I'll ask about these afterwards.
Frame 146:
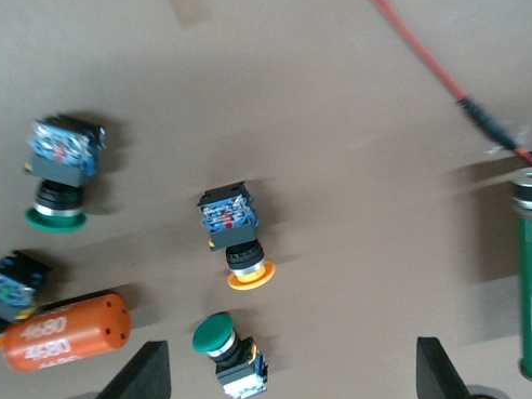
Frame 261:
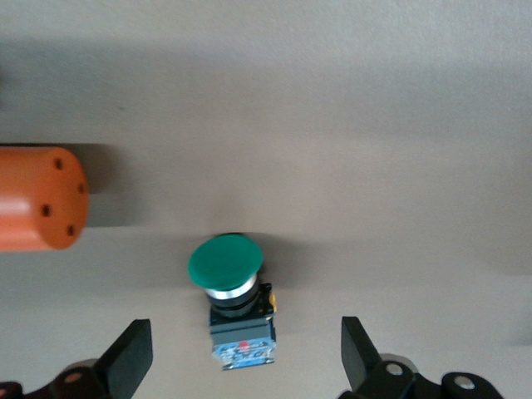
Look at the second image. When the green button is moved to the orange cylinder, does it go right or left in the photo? Left.
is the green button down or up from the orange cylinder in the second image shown Down.
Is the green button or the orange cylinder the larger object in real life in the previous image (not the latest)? The orange cylinder.
